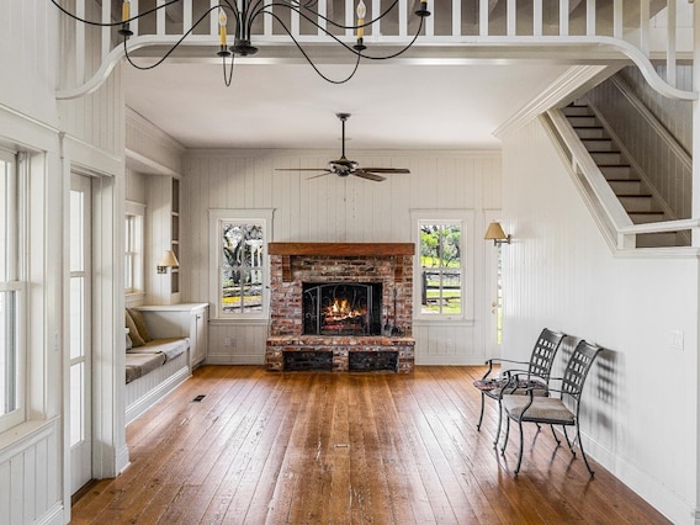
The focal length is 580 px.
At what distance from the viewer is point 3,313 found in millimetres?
2981

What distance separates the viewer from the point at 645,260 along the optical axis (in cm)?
396

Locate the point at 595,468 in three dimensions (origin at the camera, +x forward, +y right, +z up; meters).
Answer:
(4.42, 1.86, -1.56)

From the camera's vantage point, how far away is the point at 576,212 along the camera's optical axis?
5026 mm

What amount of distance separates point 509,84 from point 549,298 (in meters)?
2.07

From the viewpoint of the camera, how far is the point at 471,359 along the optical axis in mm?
8704

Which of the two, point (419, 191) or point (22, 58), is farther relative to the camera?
point (419, 191)

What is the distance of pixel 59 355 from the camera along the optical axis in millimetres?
3364

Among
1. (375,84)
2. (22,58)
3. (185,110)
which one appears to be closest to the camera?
(22,58)

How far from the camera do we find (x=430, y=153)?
339 inches

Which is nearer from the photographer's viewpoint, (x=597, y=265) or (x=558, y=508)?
(x=558, y=508)

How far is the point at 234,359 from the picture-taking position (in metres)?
8.64

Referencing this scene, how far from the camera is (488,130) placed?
288 inches

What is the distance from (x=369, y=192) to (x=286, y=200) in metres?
1.23

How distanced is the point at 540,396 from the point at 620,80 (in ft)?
11.9

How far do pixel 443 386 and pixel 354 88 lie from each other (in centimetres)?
382

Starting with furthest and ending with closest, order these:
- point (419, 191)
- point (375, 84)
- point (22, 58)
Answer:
point (419, 191), point (375, 84), point (22, 58)

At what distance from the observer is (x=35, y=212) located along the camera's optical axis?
3.17m

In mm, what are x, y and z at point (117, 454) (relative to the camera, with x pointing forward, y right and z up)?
(4163, -1678, -1383)

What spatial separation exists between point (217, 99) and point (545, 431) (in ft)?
14.8

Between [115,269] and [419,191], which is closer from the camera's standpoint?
[115,269]

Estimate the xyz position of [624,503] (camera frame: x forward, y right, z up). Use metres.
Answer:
(3.78, 1.77, -1.56)

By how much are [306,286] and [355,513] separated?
16.9 feet
